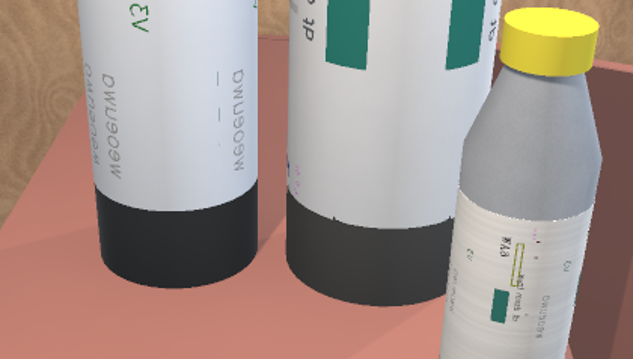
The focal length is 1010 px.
Prompt: In three-dimensional space, how far apart are the point at x=581, y=24 and the bottle at x=522, y=223? Measure in centimeters. Reply in plain English.
Response: Measured point to point, the point at x=581, y=24 and the bottle at x=522, y=223 are 6.7 cm apart.

Prompt: How far into the scene is the point at x=436, y=160, counting from the camera? Measure in centimeters. Reply in plain English.
Response: The scene depth at the point at x=436, y=160 is 41.8 cm.

Prompt: Is the point at x=165, y=231 located more distant from the camera compared to the point at x=581, y=24? Write 1 for yes and 0 for no.
Response: 1

